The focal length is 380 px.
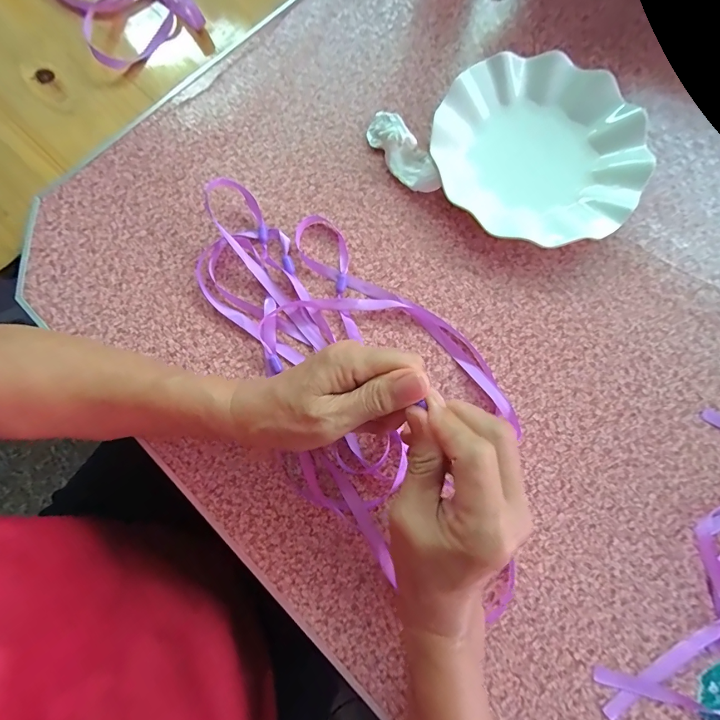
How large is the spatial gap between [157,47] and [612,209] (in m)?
0.486

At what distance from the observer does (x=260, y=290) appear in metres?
0.326

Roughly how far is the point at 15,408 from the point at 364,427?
0.225 metres

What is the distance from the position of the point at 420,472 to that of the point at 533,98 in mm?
352

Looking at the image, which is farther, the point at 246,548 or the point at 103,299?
the point at 103,299

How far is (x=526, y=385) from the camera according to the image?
0.310 metres

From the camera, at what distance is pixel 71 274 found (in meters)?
0.327

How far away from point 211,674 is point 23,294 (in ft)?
1.113

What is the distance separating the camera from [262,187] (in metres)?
0.345

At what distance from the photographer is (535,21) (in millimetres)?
374

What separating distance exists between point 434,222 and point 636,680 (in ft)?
1.247

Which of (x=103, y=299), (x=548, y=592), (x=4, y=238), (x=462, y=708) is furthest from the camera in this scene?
(x=4, y=238)

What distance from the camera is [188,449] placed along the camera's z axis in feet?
0.978

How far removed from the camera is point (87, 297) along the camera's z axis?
0.324 metres

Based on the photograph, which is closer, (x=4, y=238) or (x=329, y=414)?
(x=329, y=414)

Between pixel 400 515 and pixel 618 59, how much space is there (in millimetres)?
469

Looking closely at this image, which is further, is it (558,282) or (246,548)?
(558,282)

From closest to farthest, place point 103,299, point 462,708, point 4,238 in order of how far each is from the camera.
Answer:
point 462,708 < point 103,299 < point 4,238

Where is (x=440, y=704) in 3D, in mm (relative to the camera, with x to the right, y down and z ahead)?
(45, 193, 211)

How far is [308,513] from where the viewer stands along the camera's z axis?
290mm

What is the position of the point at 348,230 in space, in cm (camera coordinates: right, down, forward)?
(-1.1, -11.5, 33.6)

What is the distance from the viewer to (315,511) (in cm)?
29.0

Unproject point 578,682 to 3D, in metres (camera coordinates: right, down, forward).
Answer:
(0.155, 0.229, 0.267)
